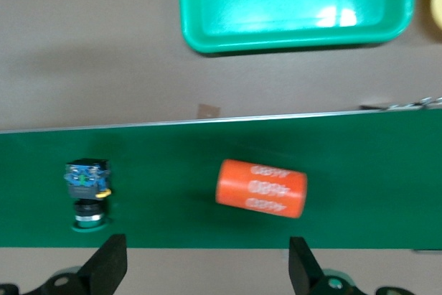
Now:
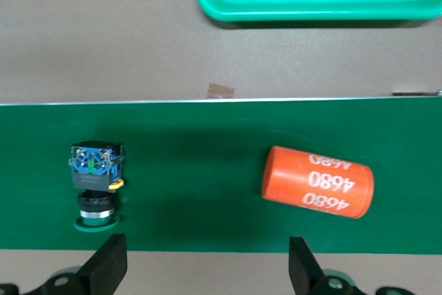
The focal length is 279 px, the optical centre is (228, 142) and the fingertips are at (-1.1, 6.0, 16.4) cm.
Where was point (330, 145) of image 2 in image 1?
[280, 156]
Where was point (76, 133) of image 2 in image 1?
[71, 153]
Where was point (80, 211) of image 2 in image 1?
[75, 216]
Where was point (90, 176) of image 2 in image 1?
[81, 187]
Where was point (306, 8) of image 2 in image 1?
[276, 37]
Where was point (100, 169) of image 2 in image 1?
[89, 181]
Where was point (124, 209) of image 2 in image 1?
[113, 213]
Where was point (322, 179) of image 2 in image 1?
[262, 186]
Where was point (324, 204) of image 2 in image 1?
[265, 207]
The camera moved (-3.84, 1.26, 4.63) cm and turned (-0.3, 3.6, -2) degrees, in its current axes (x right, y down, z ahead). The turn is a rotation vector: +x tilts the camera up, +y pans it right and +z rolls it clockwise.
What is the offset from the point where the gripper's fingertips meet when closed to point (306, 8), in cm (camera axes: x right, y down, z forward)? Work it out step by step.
Same point in image 1: (276, 37)
Lens distortion: small
Without the rotation = (276, 37) rotated by (0.3, -3.6, 2) degrees = (262, 38)
Disparity in x = 262 - 306 = -44 px
Pixels from centre = 262 - 228 = 34 px
Depth = (focal length × move right - pixels from centre × move ahead) / disparity = (279 × (-3.84) - 34 × 4.63) / (-44) = (-1071.36 - 157.42) / (-44) = -1228.78 / (-44) = 27.9 cm
Right of the camera ≈ 7.9 cm
Down from the camera ≈ -13.6 cm
Offset = (right, down, depth) - fingertips = (7.9, -13.6, 27.9) - (-1.1, 6.0, 16.4) = (9.0, -19.6, 11.5) cm
Would the fingertips close on that exact spot? no
